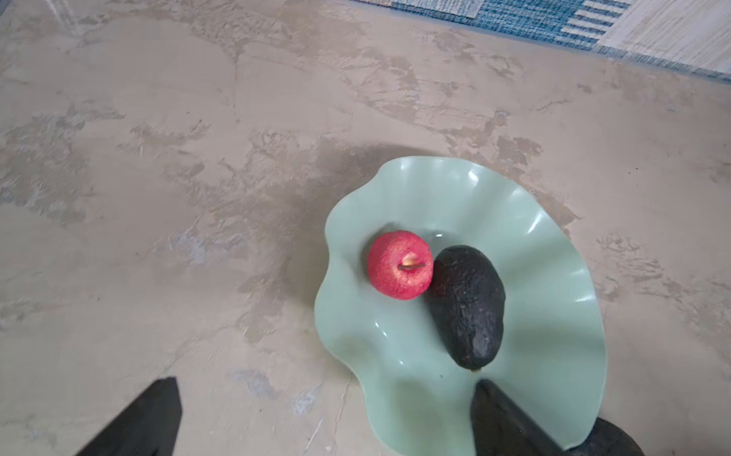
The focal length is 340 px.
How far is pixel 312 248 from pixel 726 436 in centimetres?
40.8

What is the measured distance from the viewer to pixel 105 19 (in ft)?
1.138

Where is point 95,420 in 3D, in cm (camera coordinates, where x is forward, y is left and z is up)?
(22.5, 18.8, -12.6)

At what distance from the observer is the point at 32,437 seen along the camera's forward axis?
211 millimetres

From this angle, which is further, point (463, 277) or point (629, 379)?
point (629, 379)

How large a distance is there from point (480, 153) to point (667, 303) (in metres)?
0.239

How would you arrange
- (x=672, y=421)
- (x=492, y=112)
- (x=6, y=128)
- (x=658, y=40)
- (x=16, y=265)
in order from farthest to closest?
1. (x=658, y=40)
2. (x=492, y=112)
3. (x=672, y=421)
4. (x=6, y=128)
5. (x=16, y=265)

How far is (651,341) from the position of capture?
38.3 centimetres

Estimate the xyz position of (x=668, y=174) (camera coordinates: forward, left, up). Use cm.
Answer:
(49.6, -39.0, 6.8)

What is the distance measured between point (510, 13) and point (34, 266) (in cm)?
65.5

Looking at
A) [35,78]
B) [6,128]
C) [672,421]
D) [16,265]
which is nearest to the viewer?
[16,265]

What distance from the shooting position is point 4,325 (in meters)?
0.226

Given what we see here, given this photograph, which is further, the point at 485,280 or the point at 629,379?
the point at 629,379

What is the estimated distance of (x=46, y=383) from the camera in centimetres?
22.3

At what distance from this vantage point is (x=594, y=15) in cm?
54.6

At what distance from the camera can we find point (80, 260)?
10.06 inches

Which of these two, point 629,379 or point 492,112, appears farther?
point 492,112

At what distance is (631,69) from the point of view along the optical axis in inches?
22.36

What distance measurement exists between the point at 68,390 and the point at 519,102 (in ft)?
1.805

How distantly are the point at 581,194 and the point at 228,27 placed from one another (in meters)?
0.464

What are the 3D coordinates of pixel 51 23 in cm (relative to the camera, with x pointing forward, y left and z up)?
(32.6, 34.6, 21.2)

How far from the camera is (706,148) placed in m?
0.541

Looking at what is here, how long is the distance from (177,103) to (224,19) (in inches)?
5.39
